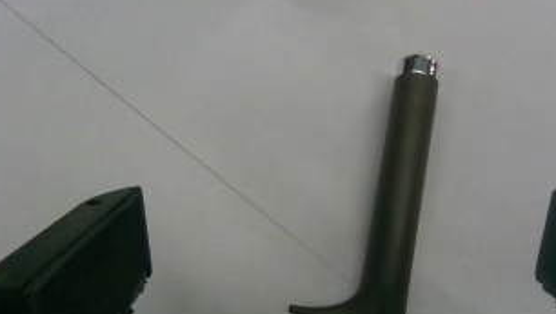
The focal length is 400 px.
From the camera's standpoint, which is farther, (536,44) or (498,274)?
(536,44)

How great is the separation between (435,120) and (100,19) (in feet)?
0.588

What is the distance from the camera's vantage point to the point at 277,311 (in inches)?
6.33

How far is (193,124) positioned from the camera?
0.193m

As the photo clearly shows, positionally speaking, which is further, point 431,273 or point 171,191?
point 171,191

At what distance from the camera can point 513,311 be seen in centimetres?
14.8

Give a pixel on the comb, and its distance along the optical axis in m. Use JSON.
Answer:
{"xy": [393, 227], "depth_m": 0.153}

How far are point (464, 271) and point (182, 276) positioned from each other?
0.390ft

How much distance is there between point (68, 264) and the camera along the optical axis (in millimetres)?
65

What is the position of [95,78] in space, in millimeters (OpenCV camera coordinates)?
(-91, -39, 208)

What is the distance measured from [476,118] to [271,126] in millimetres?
94

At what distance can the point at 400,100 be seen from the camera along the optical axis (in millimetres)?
166

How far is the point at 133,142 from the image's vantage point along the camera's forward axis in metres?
0.194

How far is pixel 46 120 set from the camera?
8.01 inches

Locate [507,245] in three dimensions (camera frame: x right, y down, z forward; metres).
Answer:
(0.096, 0.037, 0.156)

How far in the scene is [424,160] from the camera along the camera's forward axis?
0.532 feet

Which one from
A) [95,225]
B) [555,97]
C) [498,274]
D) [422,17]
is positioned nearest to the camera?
[95,225]

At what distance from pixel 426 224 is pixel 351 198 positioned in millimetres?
34
